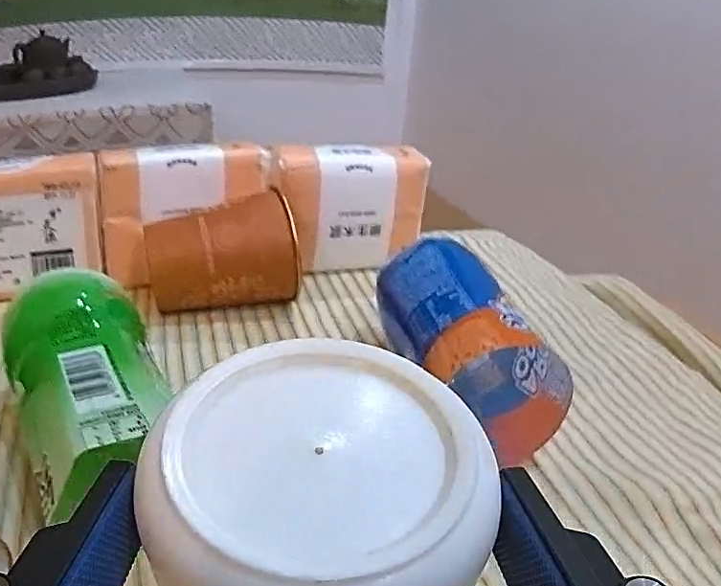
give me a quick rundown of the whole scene A gripper is holding a round white object with a small dot in the middle of its flat face. Around it are a green container with a barcode, a blue and orange container, a tipped-over brown-orange cup and a row of orange and white packs. A dark teapot on a tray sits in the background by a pale wall.
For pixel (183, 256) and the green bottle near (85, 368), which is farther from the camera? pixel (183, 256)
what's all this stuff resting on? a pale yellow striped cloth
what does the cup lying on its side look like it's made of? It looks like it's made of paper.
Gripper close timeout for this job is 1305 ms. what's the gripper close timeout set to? 1305 ms
